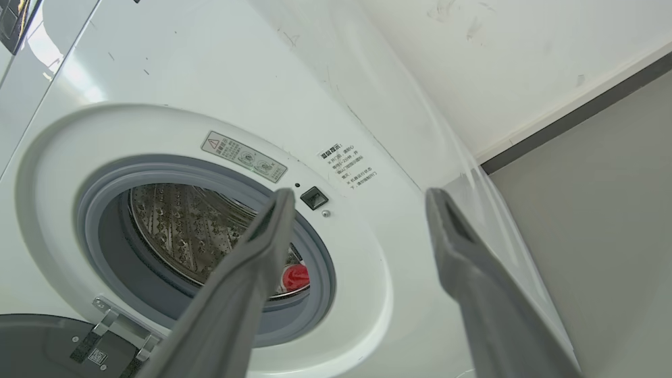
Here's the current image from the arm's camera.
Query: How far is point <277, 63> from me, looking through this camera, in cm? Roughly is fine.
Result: 26 cm.
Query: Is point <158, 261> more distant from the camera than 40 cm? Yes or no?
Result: Yes.
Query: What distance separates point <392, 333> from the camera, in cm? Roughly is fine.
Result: 44 cm.
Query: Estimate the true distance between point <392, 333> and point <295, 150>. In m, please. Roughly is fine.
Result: 0.28 m.
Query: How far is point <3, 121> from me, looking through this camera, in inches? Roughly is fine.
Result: 13 in.
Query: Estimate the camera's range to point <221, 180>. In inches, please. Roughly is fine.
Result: 14 in.
